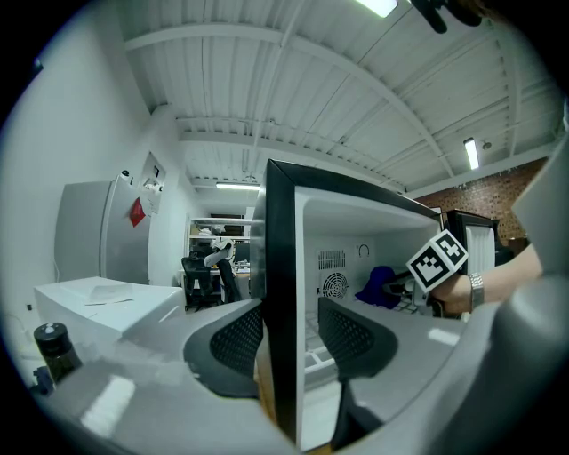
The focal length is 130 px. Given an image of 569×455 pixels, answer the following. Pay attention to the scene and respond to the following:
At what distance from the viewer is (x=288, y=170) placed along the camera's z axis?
0.100m

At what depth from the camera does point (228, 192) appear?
11.913 feet

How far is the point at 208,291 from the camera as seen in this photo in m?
2.095

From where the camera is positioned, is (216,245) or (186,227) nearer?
(216,245)

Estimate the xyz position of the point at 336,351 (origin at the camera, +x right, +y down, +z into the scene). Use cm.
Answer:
(3.1, 8.0, 6.8)

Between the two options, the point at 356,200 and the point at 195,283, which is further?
the point at 195,283

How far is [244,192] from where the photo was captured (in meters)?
3.727

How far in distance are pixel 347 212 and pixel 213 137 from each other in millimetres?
2467

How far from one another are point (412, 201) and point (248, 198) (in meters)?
4.000

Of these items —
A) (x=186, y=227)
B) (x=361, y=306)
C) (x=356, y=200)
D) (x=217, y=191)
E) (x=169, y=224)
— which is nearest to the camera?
(x=361, y=306)

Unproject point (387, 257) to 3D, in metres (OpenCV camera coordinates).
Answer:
(0.299, 0.081, 0.356)

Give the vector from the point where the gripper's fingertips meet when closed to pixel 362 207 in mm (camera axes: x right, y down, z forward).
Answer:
(67, -78, 19)

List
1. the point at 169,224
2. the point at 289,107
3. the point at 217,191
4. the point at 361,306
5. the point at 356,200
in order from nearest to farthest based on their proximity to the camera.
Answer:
the point at 361,306 < the point at 356,200 < the point at 289,107 < the point at 169,224 < the point at 217,191

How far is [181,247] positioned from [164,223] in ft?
3.738

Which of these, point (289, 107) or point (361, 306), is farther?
point (289, 107)

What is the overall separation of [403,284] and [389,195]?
0.197m

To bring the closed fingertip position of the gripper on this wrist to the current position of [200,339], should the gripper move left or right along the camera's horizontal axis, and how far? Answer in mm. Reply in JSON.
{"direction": "left", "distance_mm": 48}

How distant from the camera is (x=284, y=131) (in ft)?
5.937

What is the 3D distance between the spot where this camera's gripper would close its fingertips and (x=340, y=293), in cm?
28.1

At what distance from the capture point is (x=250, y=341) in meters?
0.072

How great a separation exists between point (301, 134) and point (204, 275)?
9.620 feet

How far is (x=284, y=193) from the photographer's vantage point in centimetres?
9.6

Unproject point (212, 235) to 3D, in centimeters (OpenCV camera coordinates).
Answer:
(-201.3, 10.9, 323.5)

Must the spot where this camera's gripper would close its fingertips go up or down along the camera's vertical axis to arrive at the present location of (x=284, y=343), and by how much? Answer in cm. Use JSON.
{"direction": "down", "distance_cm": 2.9}

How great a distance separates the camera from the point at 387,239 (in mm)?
360

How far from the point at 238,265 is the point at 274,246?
9.324 feet

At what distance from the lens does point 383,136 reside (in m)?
1.685
